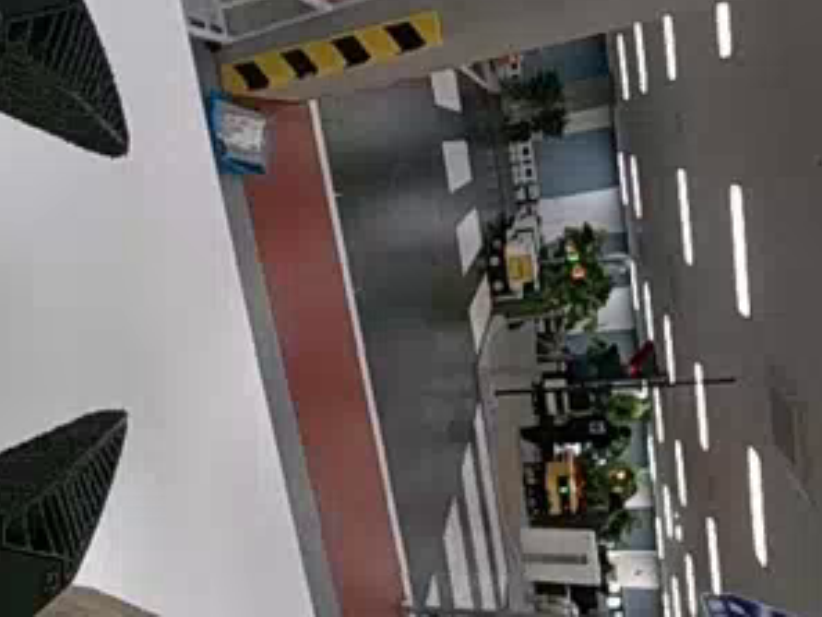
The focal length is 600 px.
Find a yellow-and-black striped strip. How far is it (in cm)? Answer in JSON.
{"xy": [369, 45], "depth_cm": 197.5}
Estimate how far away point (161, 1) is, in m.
0.47
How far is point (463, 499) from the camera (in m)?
5.18
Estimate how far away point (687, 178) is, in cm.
744.5
